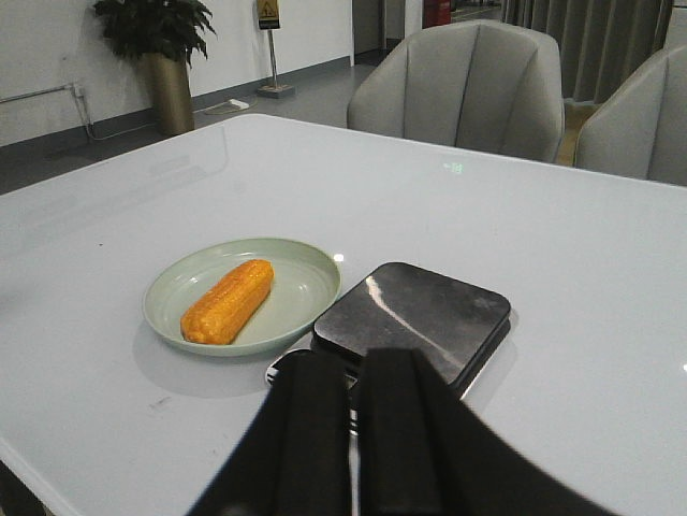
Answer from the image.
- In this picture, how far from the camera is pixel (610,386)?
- 436 millimetres.
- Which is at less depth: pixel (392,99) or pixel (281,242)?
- Pixel (281,242) is in front.
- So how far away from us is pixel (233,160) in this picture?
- It's 953 millimetres away.
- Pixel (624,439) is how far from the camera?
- Depth: 390 millimetres.
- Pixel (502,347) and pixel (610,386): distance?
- Straight line: 89 millimetres.
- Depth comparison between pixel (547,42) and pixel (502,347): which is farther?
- pixel (547,42)
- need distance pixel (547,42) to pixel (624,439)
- About 949 millimetres apart.
